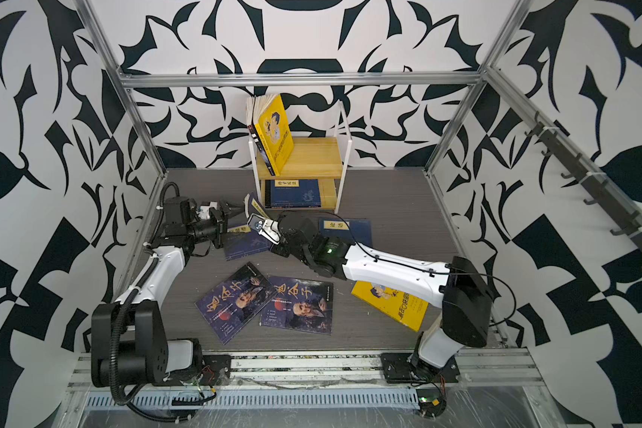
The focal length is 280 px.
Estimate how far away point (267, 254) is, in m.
0.98
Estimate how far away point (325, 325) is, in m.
0.82
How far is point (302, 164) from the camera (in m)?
0.96
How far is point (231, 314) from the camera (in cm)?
83.4
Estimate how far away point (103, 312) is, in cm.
42.8
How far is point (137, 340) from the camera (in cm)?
42.2
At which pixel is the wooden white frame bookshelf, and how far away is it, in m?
(313, 175), 0.942 m
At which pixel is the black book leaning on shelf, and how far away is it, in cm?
(252, 128), 78.4 cm
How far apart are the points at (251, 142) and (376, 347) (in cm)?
67.7
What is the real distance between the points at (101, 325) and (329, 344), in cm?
59.4
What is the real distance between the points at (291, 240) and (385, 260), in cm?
19.0
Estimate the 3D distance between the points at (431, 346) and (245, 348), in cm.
47.6
